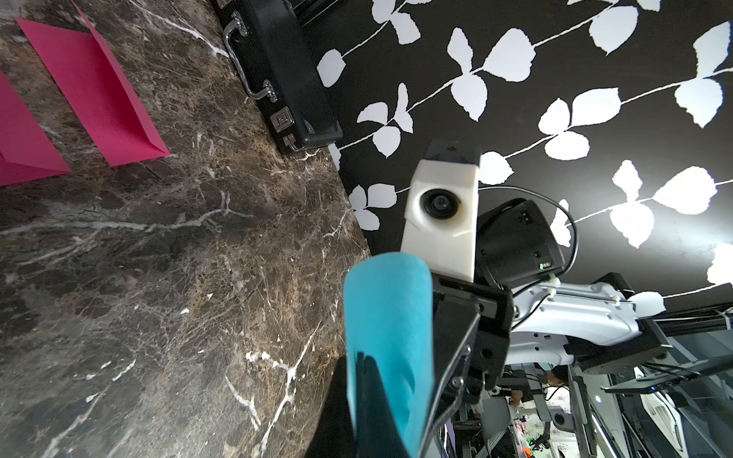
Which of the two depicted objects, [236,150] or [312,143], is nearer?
[236,150]

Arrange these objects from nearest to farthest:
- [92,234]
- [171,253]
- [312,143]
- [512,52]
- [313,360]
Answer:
1. [92,234]
2. [171,253]
3. [313,360]
4. [312,143]
5. [512,52]

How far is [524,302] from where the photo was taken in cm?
26.8

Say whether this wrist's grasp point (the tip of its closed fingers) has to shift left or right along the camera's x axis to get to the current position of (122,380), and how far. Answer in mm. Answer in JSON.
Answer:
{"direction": "left", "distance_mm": 179}

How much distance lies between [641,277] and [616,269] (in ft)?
0.170

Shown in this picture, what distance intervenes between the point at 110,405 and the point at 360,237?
0.550 meters

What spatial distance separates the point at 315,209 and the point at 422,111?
0.380 meters

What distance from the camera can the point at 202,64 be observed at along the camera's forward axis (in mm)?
364

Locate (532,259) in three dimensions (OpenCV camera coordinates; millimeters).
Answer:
(126, 25, 186)

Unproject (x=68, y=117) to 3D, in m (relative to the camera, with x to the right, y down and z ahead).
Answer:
(-0.240, -0.081, 0.211)

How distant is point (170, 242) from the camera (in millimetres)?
253

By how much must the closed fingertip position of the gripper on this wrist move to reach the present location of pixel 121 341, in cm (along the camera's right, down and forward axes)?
(-18.5, 3.7, 10.4)

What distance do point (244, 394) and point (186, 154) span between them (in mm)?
259

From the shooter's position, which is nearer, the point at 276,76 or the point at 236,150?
the point at 236,150

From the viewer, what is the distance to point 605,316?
28.3 centimetres

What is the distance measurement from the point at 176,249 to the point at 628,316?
1.608 feet

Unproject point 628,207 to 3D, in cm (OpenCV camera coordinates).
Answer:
(62.0, -3.1, 58.9)

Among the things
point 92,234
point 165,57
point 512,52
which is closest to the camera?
point 92,234

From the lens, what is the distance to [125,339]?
201mm

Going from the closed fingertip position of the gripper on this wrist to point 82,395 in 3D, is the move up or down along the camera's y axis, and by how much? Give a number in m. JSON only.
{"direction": "down", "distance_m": 0.060}

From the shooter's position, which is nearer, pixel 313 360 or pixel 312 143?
pixel 313 360

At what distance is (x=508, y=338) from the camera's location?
0.478 ft

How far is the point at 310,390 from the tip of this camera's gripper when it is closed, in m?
0.325

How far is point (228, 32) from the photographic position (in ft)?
1.353

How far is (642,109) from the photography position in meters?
0.536

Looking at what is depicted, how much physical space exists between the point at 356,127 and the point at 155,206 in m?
0.562

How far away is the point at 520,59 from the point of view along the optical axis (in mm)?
576
